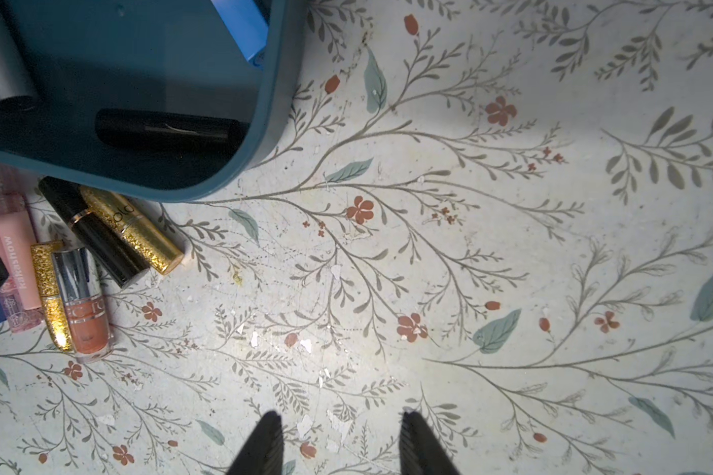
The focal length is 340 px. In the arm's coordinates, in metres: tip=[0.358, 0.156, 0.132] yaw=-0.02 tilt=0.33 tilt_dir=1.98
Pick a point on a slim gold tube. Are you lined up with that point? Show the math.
Slim gold tube: pixel (48, 289)
Spot straight below the gripper: (375, 291)
Error right in the image ≈ -0.218 m
Error up in the image ≈ -0.006 m
Image right, in the arm's axes = (cos(yaw), sin(yaw)) = (cos(-0.02), sin(-0.02)) = (1.000, -0.020)
Image up, in the arm's axes = (-sin(yaw), cos(yaw)) = (0.020, 1.000)
Move = error right × image right + error up × image up = -0.218 × (1.000, -0.020) + (-0.006) × (0.020, 1.000) = (-0.218, -0.002) m
Goal = tip + move = (0.358, 0.156) + (-0.218, -0.002) = (0.140, 0.154) m
Distance to move = √((-0.218)² + (-0.002)²) = 0.218 m
Lined up (within 0.02 m)? 0.218 ≥ 0.02, so no
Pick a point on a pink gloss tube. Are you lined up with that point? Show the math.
Pink gloss tube: pixel (24, 319)
Spot straight below the gripper: (375, 291)
Error right in the image ≈ -0.247 m
Error up in the image ≈ -0.030 m
Image right, in the arm's axes = (cos(yaw), sin(yaw)) = (cos(-0.02), sin(-0.02)) = (1.000, -0.020)
Image up, in the arm's axes = (-sin(yaw), cos(yaw)) = (0.020, 1.000)
Move = error right × image right + error up × image up = -0.247 × (1.000, -0.020) + (-0.030) × (0.020, 1.000) = (-0.248, -0.025) m
Goal = tip + move = (0.358, 0.156) + (-0.248, -0.025) = (0.110, 0.131) m
Distance to move = √((-0.248)² + (-0.025)²) = 0.249 m
Lined up (within 0.02 m)? 0.249 ≥ 0.02, so no
